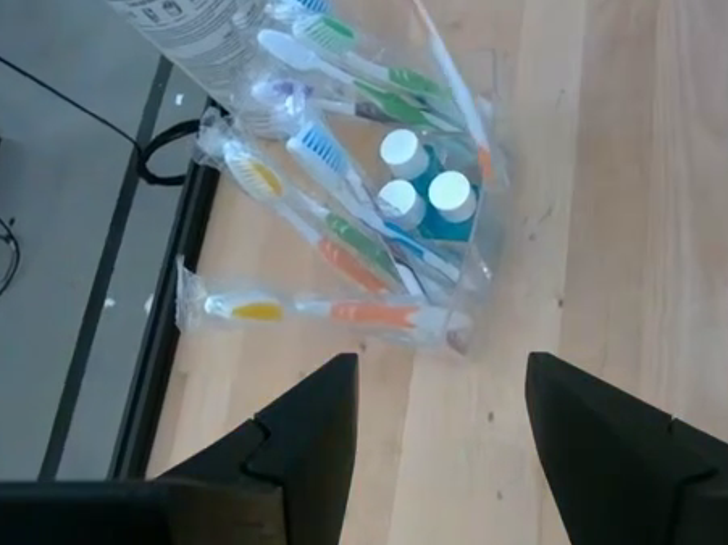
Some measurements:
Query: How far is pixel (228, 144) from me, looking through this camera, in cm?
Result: 23.9
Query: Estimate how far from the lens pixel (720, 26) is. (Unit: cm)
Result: 33.3
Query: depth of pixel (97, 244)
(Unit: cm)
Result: 179.9
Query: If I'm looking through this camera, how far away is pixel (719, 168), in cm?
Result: 30.9
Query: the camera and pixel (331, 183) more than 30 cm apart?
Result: nope
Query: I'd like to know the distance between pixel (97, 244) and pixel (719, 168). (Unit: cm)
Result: 185.9
